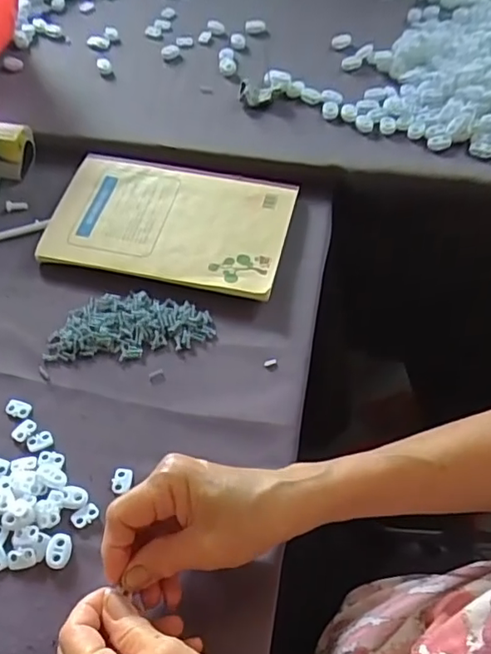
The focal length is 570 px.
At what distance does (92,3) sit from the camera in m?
0.810

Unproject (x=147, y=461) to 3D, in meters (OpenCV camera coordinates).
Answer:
(-0.072, 0.099, 0.387)

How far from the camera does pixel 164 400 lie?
0.423 meters

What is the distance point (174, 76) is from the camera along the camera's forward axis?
2.322ft

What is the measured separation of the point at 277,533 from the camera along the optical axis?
0.300 m

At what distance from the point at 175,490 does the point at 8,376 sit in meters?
0.211

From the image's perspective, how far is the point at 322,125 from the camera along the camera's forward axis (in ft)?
2.128

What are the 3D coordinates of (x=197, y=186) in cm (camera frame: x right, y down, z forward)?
(-5.2, -12.1, 57.6)

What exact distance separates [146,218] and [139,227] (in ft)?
0.035

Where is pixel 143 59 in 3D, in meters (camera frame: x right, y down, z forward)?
(-0.126, -0.290, 0.728)

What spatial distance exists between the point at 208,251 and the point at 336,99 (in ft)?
0.818

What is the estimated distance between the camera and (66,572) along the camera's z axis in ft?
1.078

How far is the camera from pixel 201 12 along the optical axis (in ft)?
2.584

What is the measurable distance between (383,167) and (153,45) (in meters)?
0.330

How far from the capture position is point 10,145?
0.597 metres

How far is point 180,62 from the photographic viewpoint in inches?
28.69
